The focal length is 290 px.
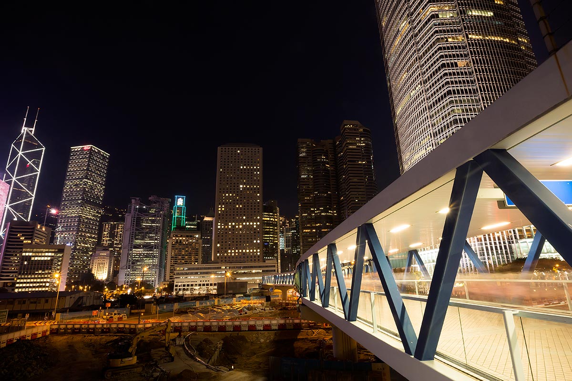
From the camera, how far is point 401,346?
199 inches

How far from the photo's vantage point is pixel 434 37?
67312 millimetres

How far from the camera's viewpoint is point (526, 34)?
69188mm

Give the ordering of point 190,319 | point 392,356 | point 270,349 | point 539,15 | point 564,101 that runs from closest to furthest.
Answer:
point 564,101
point 539,15
point 392,356
point 270,349
point 190,319

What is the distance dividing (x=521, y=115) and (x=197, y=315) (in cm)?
4488

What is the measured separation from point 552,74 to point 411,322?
14.0 feet

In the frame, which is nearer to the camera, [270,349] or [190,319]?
[270,349]

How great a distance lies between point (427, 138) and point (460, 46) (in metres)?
21.8

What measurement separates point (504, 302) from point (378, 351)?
278cm

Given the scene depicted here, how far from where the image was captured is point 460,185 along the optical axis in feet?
11.0

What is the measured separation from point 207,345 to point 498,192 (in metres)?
26.7

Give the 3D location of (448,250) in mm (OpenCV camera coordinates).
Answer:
(1936, 717, 3471)

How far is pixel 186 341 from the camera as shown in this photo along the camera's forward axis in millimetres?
26125

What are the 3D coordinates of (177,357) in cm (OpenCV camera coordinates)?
(-812, 1249, 2175)

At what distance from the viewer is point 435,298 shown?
368 centimetres

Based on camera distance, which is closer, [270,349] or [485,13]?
[270,349]

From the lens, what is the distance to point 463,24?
66688mm

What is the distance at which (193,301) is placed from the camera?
2101 inches

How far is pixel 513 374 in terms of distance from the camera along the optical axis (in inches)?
120

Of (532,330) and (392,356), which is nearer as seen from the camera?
(532,330)

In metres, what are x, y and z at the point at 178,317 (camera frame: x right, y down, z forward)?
(-14.64, 17.30, 39.75)

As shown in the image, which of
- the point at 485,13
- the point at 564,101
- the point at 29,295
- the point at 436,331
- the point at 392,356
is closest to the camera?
the point at 564,101

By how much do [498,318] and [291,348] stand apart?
27.2m
